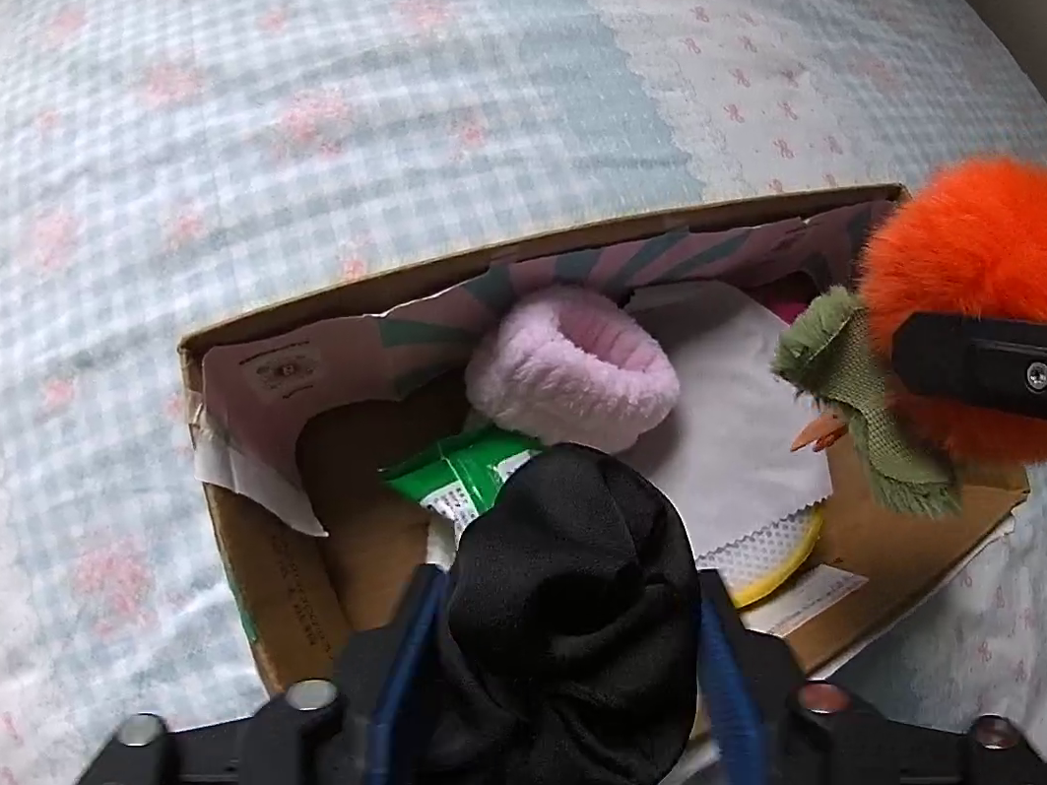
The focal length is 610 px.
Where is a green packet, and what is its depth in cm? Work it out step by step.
Pixel: (457, 477)
Opposite edges: (422, 505), (492, 424)
Size in pixels = √((492 − 422)² + (505 − 424)²) = 107 px
Real size ≈ 4.2 cm
Depth = focal length × real size ÷ size in pixels = 610 × 4.2 ÷ 107 = 23.9 cm
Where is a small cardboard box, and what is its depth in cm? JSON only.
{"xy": [303, 592], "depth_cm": 19.5}
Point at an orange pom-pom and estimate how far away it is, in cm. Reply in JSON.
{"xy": [999, 236], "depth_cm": 9.4}
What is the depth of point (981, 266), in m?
0.10
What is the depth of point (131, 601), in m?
0.22
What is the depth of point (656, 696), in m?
0.10
